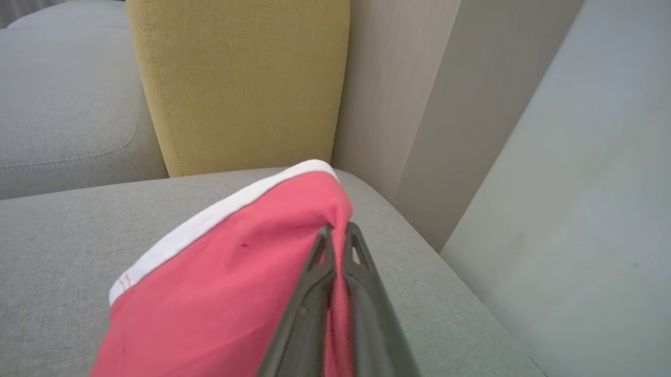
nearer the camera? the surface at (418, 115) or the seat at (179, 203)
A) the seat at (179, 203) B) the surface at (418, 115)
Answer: A
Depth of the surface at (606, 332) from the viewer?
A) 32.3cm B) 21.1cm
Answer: A
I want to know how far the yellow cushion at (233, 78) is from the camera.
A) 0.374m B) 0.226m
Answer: A
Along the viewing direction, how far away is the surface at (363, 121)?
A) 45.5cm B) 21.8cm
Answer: A
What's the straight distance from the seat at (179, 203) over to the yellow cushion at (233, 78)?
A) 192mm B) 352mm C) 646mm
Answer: A
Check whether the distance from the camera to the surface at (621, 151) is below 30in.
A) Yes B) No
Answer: A
